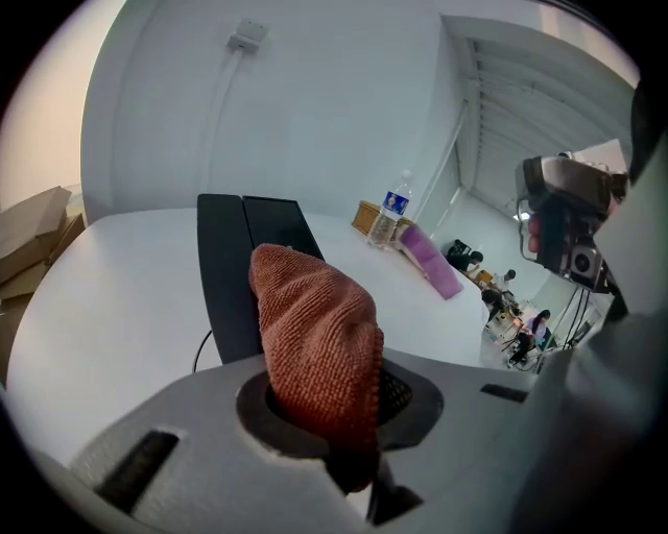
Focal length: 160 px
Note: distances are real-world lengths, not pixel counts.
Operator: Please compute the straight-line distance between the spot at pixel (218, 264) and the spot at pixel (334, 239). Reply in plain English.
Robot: I get 33.2 cm.
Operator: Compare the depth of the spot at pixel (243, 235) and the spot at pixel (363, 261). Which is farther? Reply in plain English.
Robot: The spot at pixel (363, 261) is further away.
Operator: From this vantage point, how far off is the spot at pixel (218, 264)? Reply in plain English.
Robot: About 10.6 cm.
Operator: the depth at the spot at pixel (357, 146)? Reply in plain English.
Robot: Estimated at 61.2 cm.
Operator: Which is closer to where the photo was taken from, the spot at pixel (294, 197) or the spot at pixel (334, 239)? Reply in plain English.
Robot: The spot at pixel (334, 239) is in front.
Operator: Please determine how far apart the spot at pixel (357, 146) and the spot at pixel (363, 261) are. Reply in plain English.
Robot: I'd say 59.0 cm.
